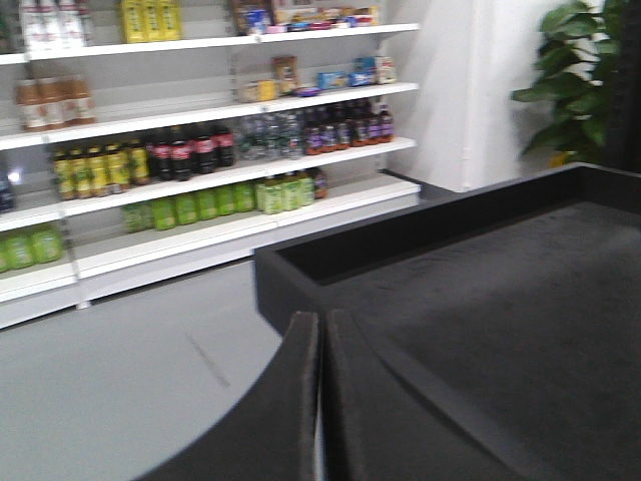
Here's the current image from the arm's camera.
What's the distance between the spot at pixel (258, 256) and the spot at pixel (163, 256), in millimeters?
1655
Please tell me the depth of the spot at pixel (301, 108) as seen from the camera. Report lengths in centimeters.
256.2
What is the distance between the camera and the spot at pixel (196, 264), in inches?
89.8
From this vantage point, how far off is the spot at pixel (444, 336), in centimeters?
59.4
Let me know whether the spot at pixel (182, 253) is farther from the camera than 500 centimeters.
no
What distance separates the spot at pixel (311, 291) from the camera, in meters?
0.571
